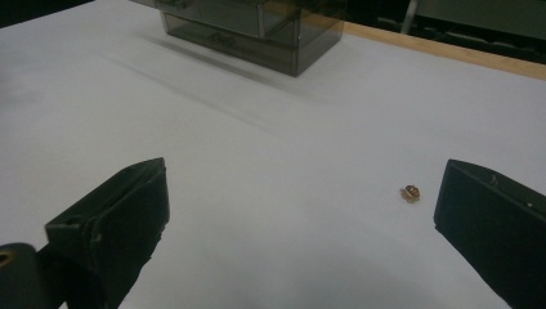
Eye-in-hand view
What is the depth value of point (x=26, y=134)? -> 27.2 cm
How distant is point (x=161, y=286) from the cabinet located at (x=258, y=28)? -> 22.0 cm
Is point (x=56, y=131) nearer the camera than point (x=161, y=286) is? (Y/N) -> N
what depth is point (x=488, y=119) at -> 28.6 cm
What margin of depth does the cabinet located at (x=258, y=28) have over point (x=385, y=295)? -> 8.5 cm
How much distance separates the camera from point (x=216, y=14)? -> 27.3 cm
Tell me how far into the scene point (x=188, y=146) sits, measured from the camera. -> 26.1 cm
